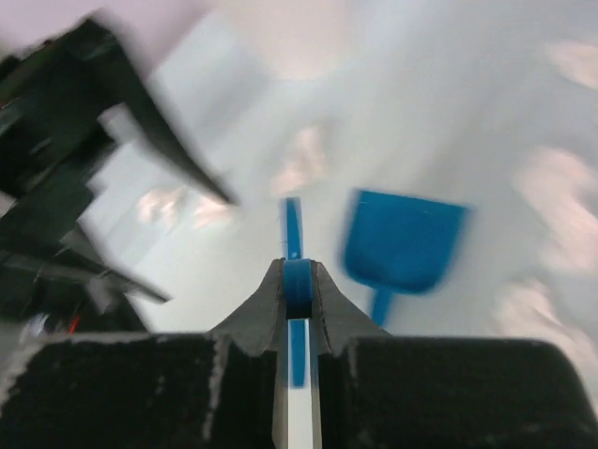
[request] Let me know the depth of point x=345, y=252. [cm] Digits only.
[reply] 42
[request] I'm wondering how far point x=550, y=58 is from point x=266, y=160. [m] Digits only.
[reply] 0.36
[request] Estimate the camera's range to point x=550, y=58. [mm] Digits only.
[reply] 410
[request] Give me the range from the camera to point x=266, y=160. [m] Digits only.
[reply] 0.52
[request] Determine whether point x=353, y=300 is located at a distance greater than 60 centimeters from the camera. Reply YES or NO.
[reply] NO.
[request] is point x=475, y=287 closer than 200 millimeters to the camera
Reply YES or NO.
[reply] NO.
